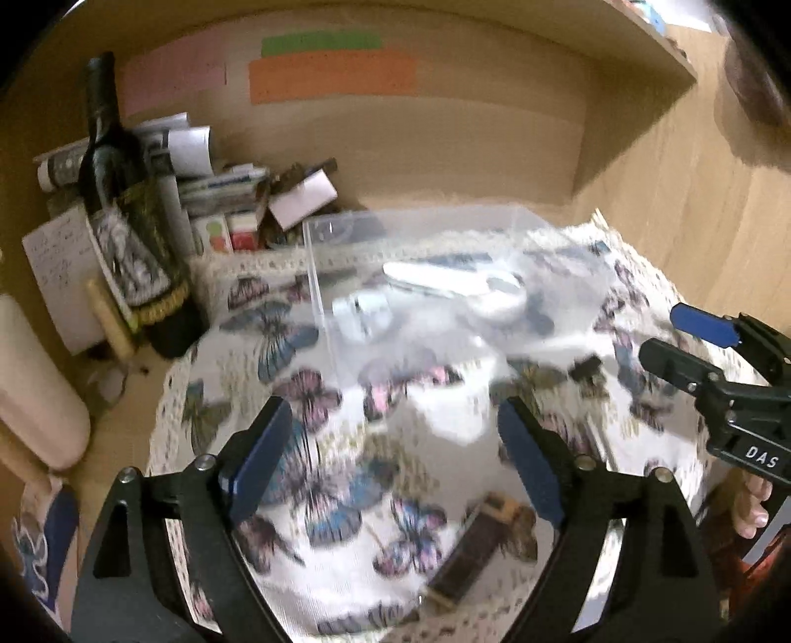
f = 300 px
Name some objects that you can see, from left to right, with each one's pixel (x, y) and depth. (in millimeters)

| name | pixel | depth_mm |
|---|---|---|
| orange sticky note | [307, 74] | 263 |
| clear plastic box | [417, 293] | 311 |
| small black object | [587, 369] | 236 |

